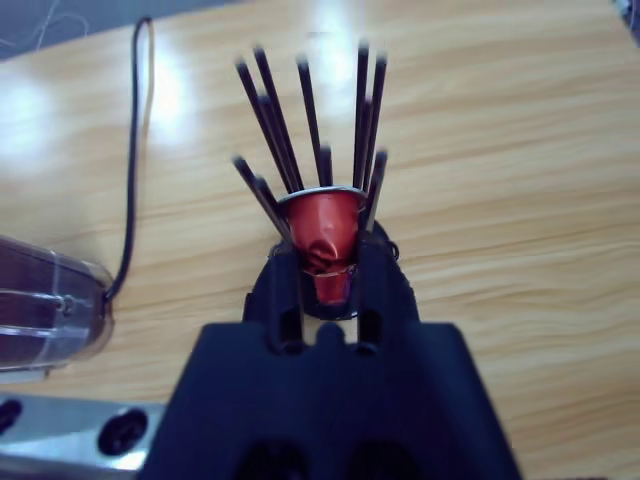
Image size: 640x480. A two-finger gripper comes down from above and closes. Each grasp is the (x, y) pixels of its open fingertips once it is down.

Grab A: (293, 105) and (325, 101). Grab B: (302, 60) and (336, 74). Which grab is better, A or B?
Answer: A

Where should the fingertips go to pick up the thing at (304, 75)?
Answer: [[294, 103], [323, 98]]

